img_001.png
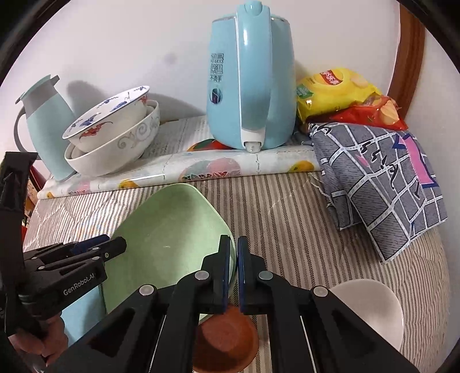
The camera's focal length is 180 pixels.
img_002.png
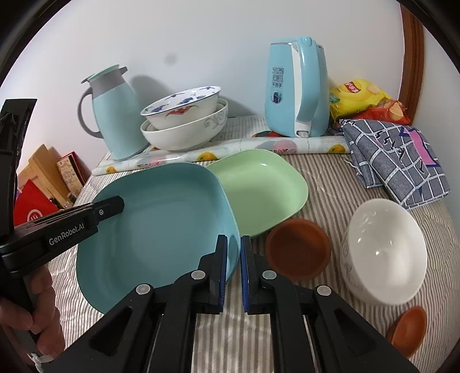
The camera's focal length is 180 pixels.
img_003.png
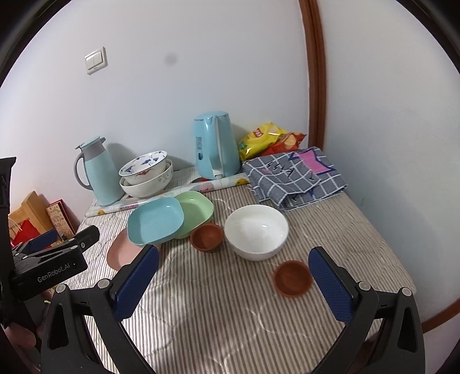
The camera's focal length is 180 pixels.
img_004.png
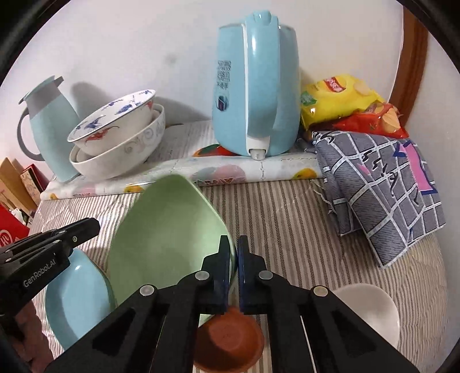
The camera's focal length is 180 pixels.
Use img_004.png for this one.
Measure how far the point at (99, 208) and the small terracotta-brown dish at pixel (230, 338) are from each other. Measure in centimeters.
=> approximately 26.9 cm
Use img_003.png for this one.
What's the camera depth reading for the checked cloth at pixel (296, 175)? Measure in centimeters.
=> approximately 48.6 cm
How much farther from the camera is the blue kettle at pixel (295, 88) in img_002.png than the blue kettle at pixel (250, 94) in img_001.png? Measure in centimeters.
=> 11.6 cm
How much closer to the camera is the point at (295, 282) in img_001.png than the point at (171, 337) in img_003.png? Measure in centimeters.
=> 6.6 cm
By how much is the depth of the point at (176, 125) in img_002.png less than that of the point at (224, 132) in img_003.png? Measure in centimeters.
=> 19.9 cm
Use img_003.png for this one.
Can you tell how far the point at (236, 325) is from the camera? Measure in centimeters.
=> approximately 24.1 cm
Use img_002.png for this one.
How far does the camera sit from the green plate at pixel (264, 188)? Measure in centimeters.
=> approximately 26.7 cm
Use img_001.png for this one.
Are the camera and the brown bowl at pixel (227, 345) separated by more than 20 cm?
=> no
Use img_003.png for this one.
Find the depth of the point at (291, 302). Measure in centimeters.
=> approximately 26.1 cm
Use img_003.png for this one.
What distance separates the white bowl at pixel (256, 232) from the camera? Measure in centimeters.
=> approximately 37.2 cm
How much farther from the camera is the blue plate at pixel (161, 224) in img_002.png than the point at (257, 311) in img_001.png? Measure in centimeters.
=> 9.3 cm
